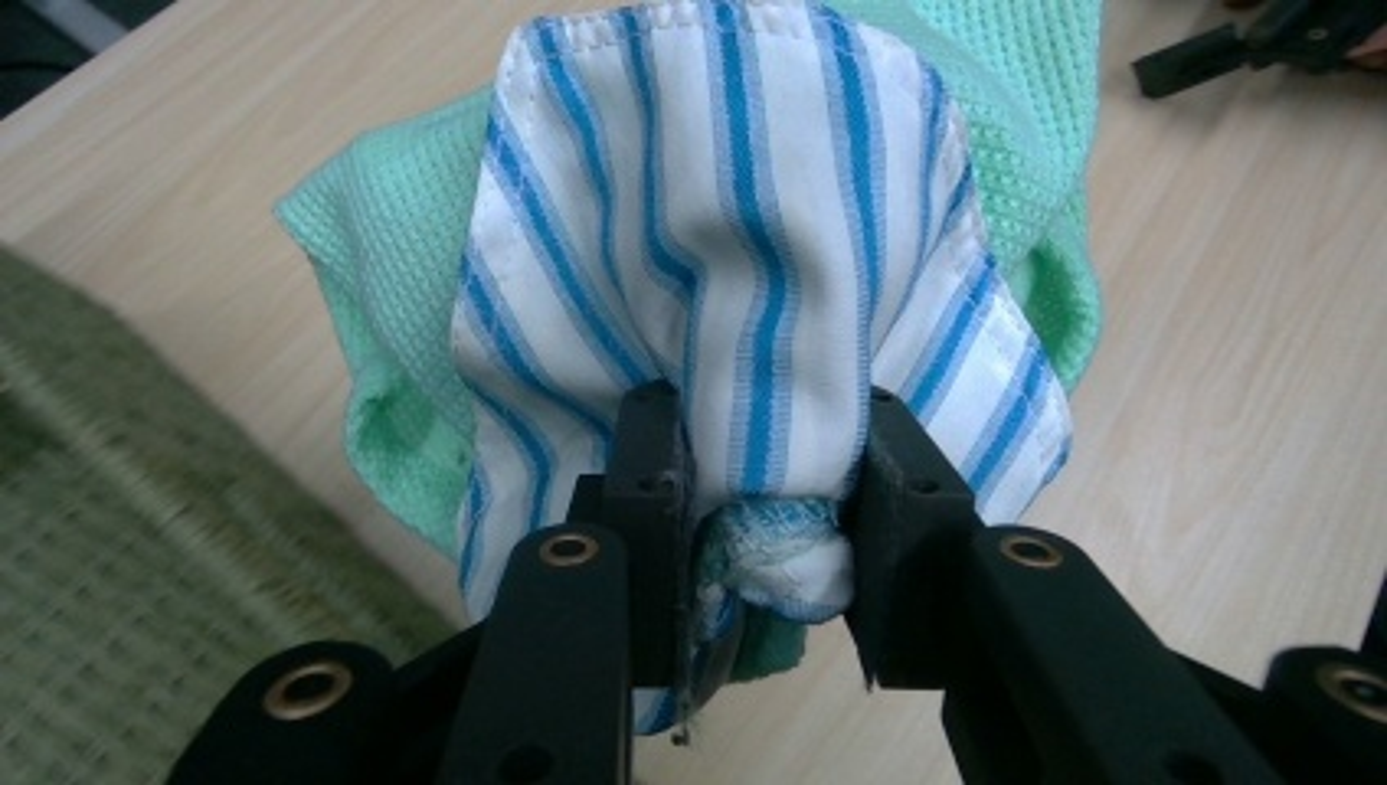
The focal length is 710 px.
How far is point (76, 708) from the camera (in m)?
0.239
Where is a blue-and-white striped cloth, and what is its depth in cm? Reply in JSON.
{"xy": [731, 243], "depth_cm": 8.6}
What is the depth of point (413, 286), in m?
0.114
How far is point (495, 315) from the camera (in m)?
0.099
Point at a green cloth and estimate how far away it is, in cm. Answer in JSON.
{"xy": [377, 210], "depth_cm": 11.2}
